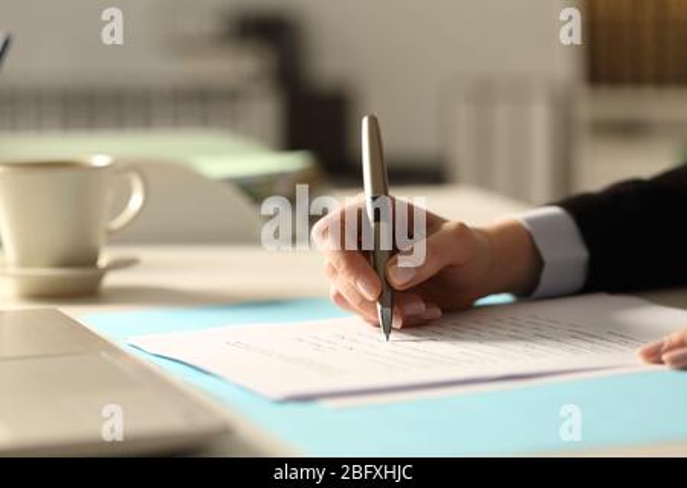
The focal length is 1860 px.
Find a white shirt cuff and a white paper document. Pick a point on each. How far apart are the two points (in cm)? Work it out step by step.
White shirt cuff: pixel (557, 250), depth ≈ 125.5 cm
White paper document: pixel (423, 345), depth ≈ 106.4 cm
Offset in the image plane ≈ 11.2 cm
Depth offset = 125.5 − 106.4 = 19.1 cm
Straight-line distance = √(offset in the image plane² + depth offset²) = √(11.2² + 19.1²) = 22.1 cm
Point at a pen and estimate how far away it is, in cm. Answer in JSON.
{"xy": [377, 215], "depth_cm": 112.2}
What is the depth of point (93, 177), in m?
1.273
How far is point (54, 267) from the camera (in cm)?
127.5
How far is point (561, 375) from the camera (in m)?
0.993
